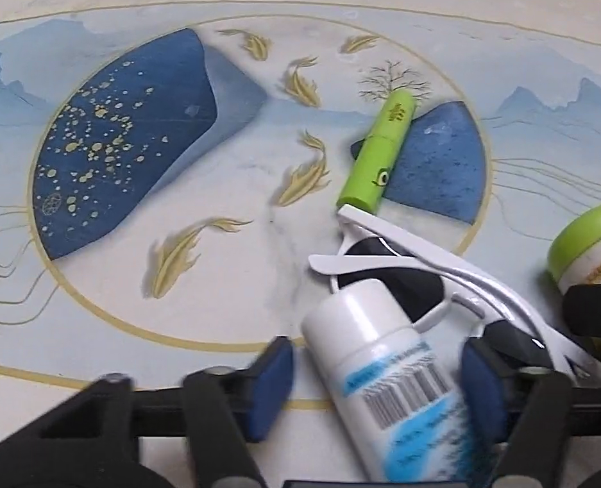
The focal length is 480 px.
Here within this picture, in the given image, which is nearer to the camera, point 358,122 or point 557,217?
point 557,217

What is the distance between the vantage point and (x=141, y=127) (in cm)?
25.3

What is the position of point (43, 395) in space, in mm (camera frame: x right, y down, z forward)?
(-104, 59, 164)

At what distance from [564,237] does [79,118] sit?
265 mm

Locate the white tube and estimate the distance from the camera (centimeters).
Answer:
[383,370], 13.7 centimeters

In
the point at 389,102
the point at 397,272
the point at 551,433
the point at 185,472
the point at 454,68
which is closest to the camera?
the point at 551,433

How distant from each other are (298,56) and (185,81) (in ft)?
0.243

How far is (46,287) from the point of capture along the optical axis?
0.633 feet

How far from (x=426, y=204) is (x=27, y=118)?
0.806 feet

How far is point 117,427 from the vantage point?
0.080 m

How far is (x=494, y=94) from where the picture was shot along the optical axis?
10.88 inches

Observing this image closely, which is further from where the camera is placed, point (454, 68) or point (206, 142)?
point (454, 68)

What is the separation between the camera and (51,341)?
7.03 inches

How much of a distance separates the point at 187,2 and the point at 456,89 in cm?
22.2

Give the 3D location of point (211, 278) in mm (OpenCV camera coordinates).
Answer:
(-37, 14, 197)

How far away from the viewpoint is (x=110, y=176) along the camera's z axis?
0.232 meters

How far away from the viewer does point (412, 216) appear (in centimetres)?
21.7

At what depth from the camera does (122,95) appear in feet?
0.890
